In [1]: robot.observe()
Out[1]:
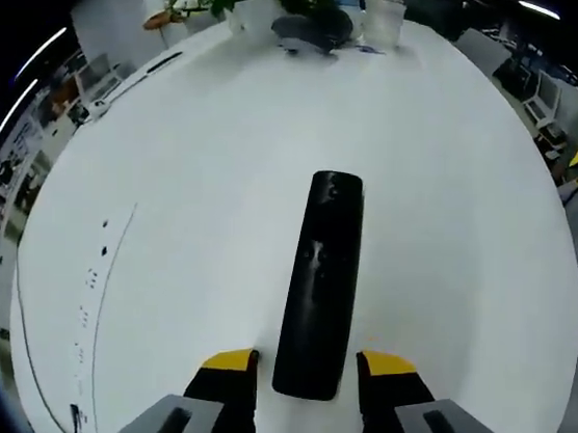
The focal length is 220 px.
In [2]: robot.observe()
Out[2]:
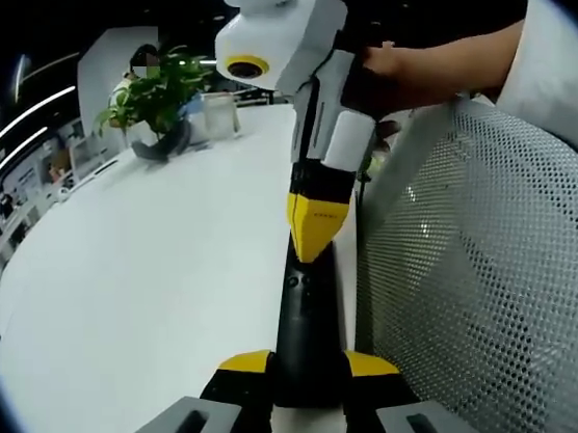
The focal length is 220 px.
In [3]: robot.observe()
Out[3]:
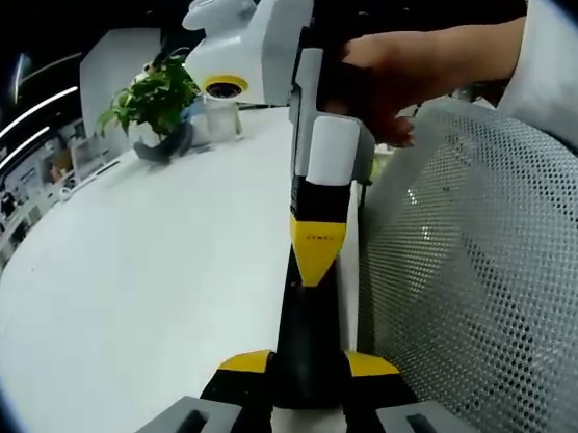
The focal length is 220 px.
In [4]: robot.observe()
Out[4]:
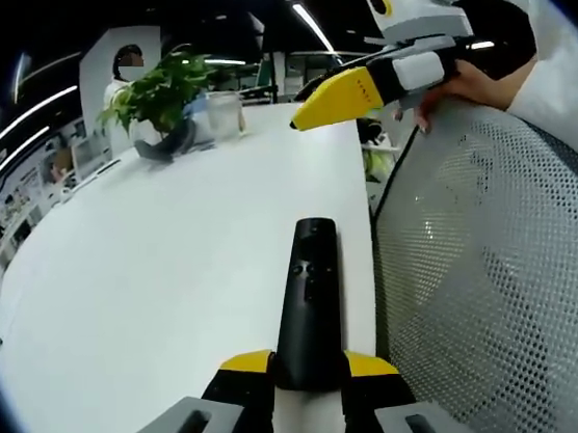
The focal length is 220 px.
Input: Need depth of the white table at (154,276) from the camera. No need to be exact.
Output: 0.18 meters
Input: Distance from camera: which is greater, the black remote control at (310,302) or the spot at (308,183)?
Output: the spot at (308,183)
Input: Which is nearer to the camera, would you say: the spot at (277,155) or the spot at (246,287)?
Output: the spot at (246,287)
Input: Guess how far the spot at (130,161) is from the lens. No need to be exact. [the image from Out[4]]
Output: 0.63 meters
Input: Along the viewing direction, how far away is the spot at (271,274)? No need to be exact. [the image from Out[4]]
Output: 0.18 meters
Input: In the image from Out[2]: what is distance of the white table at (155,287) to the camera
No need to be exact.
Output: 0.17 meters
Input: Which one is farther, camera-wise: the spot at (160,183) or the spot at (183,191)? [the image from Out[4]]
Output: the spot at (160,183)
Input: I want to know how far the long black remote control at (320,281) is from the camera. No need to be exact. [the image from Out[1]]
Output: 0.12 meters
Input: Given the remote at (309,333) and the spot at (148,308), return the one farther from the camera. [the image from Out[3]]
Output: the spot at (148,308)
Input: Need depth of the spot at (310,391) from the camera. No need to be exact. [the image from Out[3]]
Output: 0.08 meters
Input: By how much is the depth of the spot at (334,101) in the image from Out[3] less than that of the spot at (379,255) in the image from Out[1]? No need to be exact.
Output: 0.06 meters
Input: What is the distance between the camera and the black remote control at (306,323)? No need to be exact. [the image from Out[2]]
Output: 0.12 meters
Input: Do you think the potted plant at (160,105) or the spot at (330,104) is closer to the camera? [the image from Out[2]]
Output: the spot at (330,104)
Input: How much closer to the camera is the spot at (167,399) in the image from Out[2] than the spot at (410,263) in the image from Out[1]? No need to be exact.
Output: 0.05 meters
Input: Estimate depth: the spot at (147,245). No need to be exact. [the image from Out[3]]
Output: 0.22 meters
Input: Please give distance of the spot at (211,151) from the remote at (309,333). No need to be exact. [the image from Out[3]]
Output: 0.52 meters
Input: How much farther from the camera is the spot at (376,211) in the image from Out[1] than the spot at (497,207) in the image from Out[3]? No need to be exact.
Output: 0.08 meters
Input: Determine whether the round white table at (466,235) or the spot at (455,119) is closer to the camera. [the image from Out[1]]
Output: the round white table at (466,235)
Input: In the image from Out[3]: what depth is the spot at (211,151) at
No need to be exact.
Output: 0.52 meters
